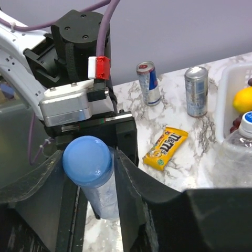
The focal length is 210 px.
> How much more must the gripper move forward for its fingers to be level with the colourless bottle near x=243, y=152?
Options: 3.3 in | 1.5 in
3.3 in
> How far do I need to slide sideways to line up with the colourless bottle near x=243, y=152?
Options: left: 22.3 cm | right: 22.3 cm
right: 22.3 cm
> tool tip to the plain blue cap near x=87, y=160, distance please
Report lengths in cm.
1.7 cm
